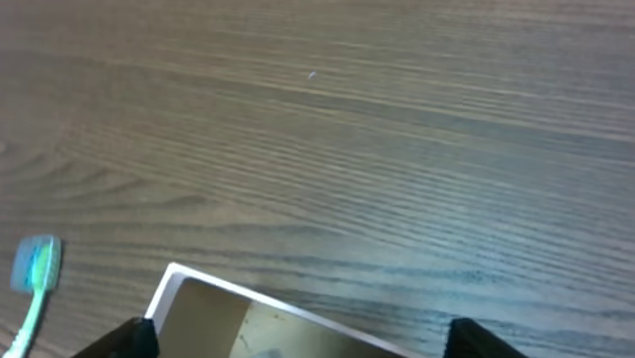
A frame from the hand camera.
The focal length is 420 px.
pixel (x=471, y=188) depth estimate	25.4 centimeters
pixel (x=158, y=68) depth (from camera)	32.8 centimeters
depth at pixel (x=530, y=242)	23.8 centimeters
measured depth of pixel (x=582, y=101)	26.5 centimeters
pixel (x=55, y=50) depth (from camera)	35.5 centimeters
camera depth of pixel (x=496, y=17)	29.8 centimeters
